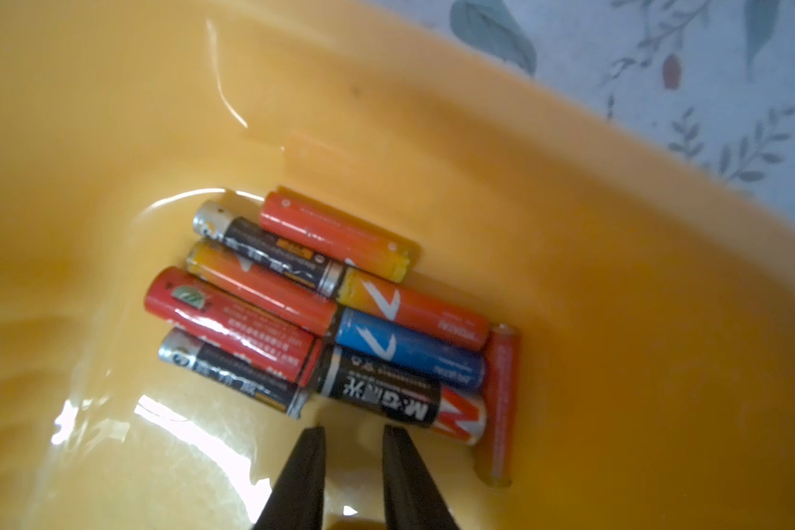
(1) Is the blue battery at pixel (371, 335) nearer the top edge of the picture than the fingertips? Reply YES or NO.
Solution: YES.
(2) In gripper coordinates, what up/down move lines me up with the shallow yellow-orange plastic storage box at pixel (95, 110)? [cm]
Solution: 8.6 cm up.
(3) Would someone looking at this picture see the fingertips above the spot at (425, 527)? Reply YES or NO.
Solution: YES.
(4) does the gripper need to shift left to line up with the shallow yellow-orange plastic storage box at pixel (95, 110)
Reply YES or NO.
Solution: YES
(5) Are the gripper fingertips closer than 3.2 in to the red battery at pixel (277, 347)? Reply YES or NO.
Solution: YES
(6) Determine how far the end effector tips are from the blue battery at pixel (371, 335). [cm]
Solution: About 3.5 cm.
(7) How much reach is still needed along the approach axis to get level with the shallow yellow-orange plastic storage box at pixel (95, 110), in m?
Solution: Roughly 0.016 m.
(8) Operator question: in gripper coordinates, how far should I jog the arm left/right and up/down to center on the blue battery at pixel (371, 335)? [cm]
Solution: 0.4 cm right, 3.4 cm up.
